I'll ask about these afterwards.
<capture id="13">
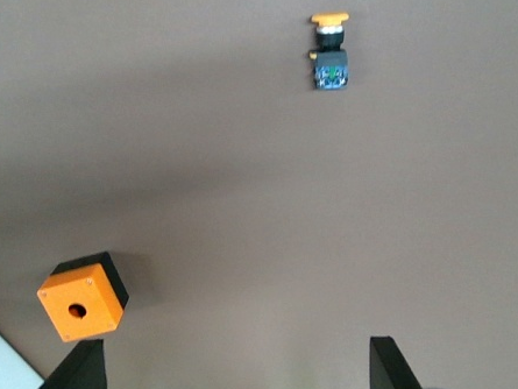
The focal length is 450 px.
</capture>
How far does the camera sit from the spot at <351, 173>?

about 54.9 cm

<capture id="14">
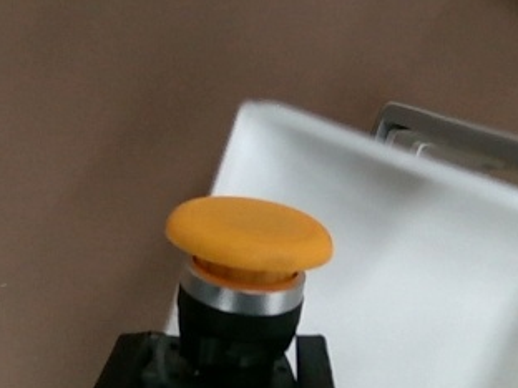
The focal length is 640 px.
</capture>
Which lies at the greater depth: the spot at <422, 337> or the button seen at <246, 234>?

the spot at <422, 337>

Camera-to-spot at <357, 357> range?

about 25.7 cm

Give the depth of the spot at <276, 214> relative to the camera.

about 16.6 cm

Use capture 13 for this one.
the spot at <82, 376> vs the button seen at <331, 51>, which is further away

the button seen at <331, 51>

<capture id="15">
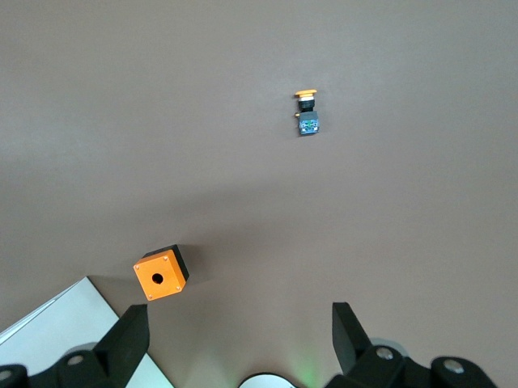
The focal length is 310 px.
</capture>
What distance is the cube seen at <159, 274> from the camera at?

about 59.5 cm

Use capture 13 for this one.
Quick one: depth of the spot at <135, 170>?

about 54.5 cm

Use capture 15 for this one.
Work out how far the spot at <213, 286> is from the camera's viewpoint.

about 66.2 cm

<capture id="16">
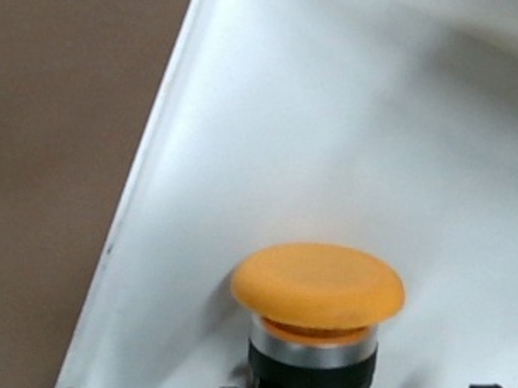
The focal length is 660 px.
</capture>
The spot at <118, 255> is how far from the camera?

about 16.0 cm

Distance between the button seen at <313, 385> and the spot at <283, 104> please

about 6.5 cm

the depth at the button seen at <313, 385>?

about 15.1 cm

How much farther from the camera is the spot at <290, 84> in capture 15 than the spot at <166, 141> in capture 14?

14.0 cm

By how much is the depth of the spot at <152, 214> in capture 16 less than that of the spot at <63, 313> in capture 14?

30.8 cm

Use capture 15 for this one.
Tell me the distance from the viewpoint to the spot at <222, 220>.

about 63.4 cm

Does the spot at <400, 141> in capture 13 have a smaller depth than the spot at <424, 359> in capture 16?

no

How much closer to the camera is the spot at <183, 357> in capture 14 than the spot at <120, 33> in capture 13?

32.5 cm

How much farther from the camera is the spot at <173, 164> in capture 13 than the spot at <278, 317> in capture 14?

39.1 cm

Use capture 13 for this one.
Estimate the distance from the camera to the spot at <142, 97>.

about 51.2 cm

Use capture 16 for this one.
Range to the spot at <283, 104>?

about 15.8 cm

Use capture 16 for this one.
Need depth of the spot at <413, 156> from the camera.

about 16.7 cm

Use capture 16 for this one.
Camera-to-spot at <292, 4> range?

about 14.9 cm

